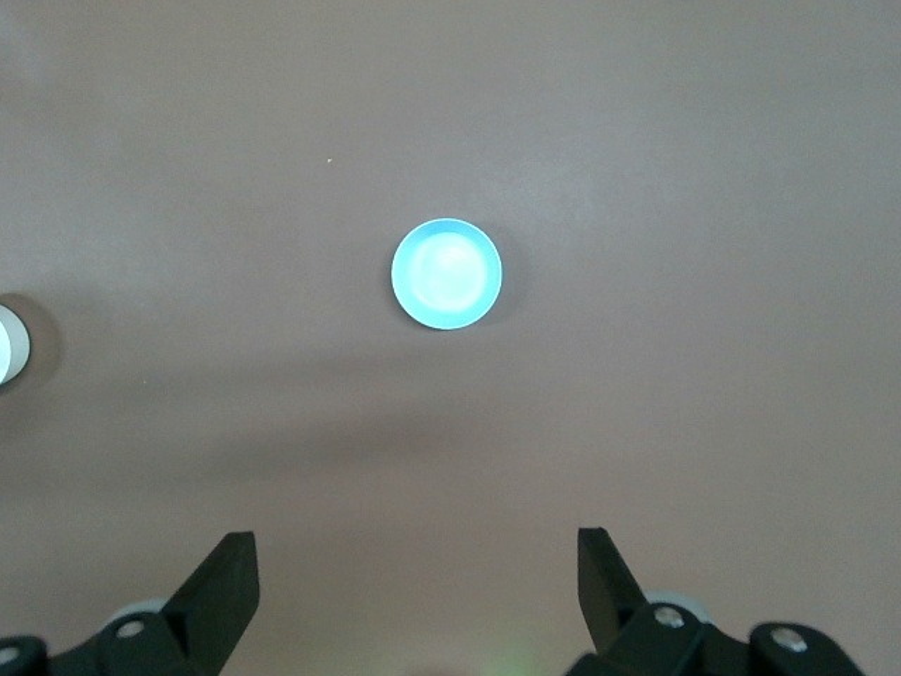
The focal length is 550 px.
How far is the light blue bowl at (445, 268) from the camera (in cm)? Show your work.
Actual span ≈ 12.2 cm
Edge pixels: (446, 218), (446, 328)
Span in pixels = 328 − 218 = 110 px
Depth = focal length × actual span / span in pixels = 550 × 12.2 / 110 = 61.0 cm
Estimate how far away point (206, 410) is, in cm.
66.3
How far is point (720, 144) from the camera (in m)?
0.612
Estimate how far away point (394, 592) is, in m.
0.693
